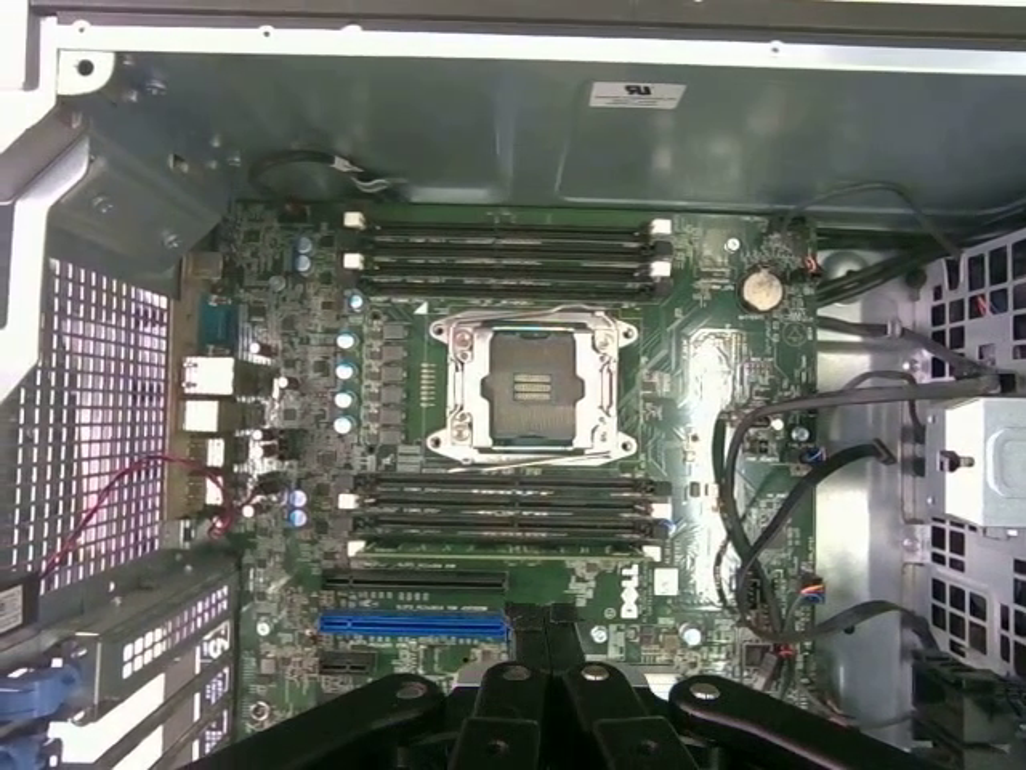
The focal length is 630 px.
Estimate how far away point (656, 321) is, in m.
0.316
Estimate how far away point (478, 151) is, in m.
0.257
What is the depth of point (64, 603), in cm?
21.3
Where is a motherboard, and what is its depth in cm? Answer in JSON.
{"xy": [478, 393], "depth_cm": 30.8}
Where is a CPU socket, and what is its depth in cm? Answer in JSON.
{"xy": [533, 372], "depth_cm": 31.2}
